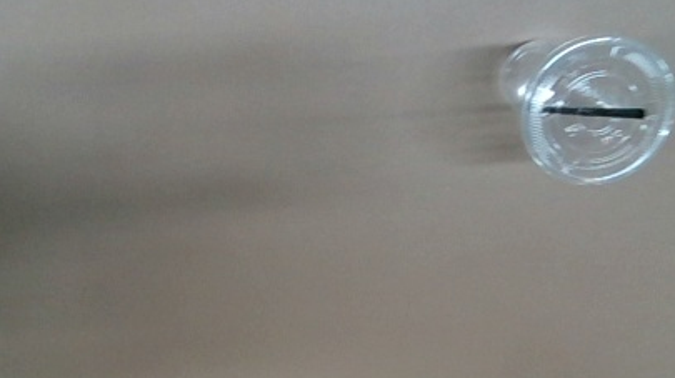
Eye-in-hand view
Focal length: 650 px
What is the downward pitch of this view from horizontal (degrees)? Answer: 70
